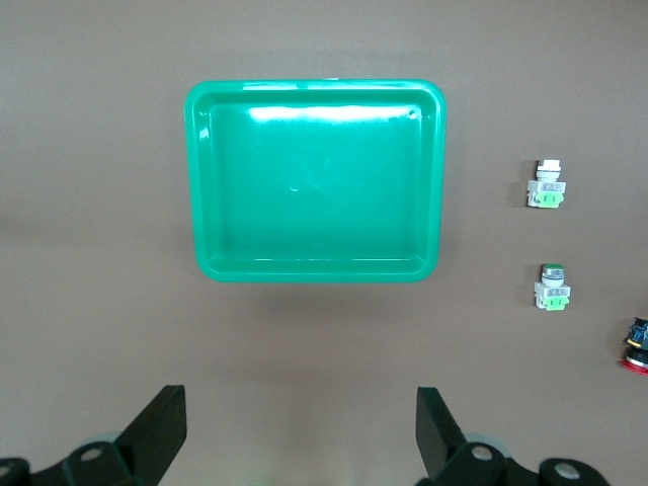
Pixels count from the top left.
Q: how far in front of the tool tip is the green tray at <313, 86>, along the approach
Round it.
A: Roughly 35 centimetres.
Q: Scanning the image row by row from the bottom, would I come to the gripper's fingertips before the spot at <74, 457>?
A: No.
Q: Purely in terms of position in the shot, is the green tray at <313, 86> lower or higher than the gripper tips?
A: Higher.
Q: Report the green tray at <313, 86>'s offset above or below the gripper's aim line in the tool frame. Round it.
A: 23 centimetres up.
